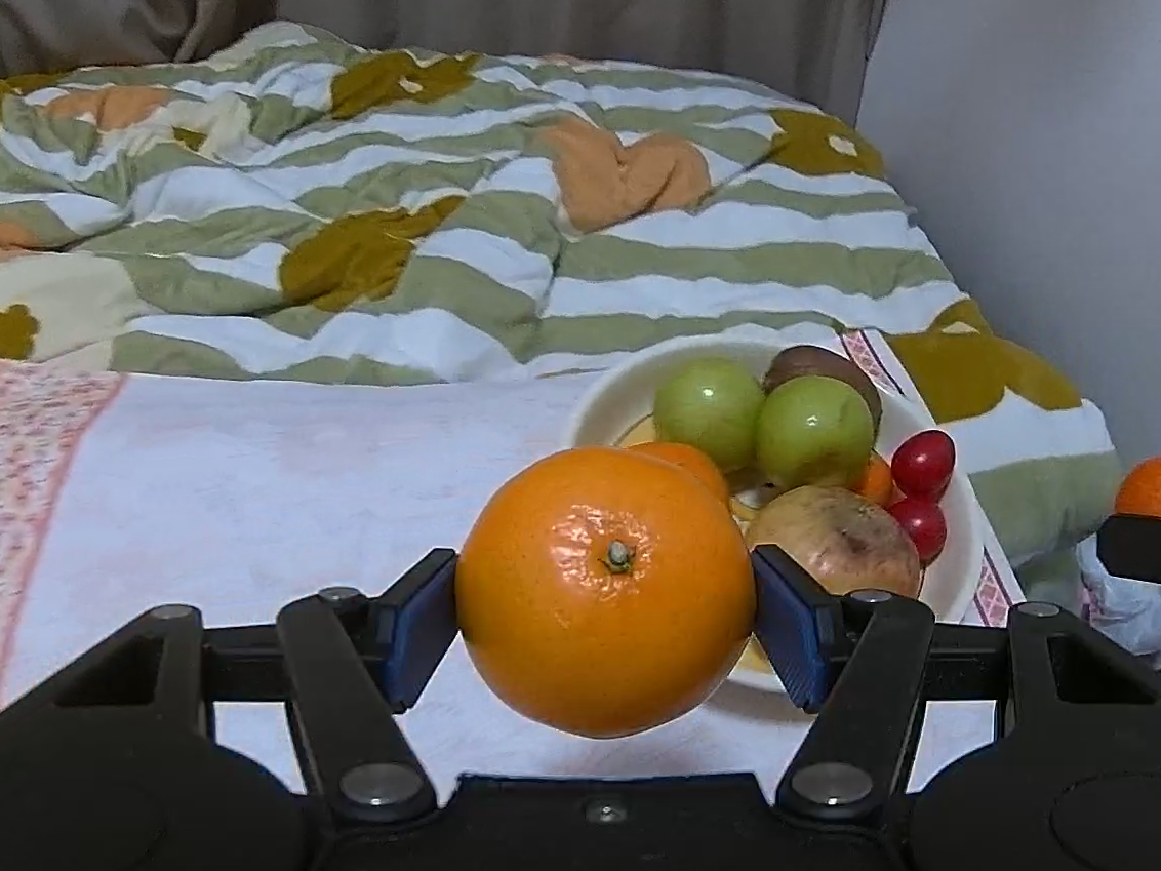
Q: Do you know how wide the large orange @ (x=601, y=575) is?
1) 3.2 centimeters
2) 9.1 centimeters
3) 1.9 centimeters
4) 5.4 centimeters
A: 4
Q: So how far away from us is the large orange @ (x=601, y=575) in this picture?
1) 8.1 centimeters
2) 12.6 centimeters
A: 2
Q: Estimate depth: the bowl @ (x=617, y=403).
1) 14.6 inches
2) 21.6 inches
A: 1
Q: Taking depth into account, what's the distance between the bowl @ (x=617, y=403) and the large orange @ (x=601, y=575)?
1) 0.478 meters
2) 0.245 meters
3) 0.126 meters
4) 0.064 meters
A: 2
